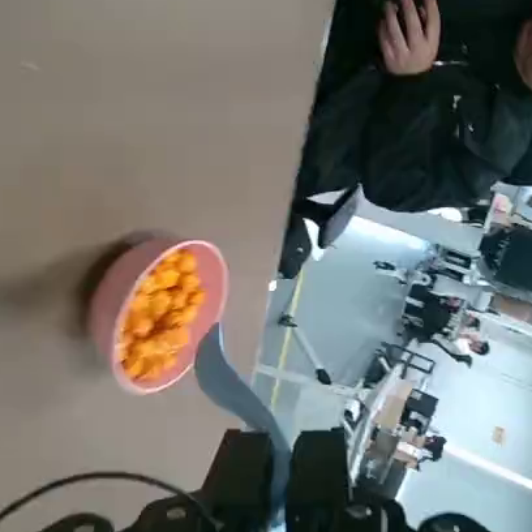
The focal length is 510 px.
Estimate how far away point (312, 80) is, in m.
0.605
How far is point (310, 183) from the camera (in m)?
1.024
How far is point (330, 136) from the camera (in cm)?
94.0
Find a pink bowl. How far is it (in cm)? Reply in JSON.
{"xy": [157, 313], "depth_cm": 43.2}
